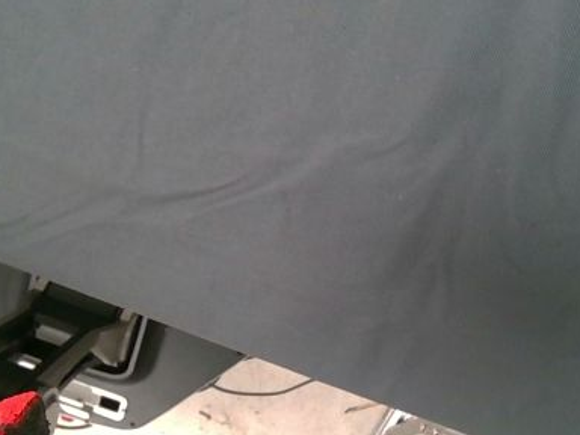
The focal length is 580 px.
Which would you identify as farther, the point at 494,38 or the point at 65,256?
the point at 65,256

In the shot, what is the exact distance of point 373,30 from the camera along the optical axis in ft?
0.88

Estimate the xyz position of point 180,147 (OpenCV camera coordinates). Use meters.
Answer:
(-0.055, -0.035, 0.292)

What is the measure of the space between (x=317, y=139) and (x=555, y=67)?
0.11 m

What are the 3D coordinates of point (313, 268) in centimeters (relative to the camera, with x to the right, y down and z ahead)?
(1.2, 2.7, 30.8)

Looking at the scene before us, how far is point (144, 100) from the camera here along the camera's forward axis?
0.935 ft

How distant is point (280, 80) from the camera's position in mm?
278

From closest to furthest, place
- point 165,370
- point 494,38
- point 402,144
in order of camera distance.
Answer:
point 494,38, point 402,144, point 165,370

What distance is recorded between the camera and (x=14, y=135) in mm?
294

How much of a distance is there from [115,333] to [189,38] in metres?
0.77

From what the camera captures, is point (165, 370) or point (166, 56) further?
point (165, 370)

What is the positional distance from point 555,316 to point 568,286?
0.02m

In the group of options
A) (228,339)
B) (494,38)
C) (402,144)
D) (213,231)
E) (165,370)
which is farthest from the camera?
(165,370)

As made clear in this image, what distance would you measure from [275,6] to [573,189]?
6.53 inches

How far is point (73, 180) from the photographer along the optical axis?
0.987 feet

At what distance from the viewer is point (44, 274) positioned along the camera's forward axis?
0.32 m

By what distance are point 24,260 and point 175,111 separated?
0.12m

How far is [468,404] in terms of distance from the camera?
1.068 feet

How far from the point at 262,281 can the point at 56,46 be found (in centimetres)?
15.4

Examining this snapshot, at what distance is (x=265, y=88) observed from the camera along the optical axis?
0.28 metres

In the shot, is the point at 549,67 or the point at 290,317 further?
the point at 290,317

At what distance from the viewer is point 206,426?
155.4 cm

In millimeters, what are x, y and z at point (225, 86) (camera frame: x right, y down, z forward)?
(-31, -62, 281)
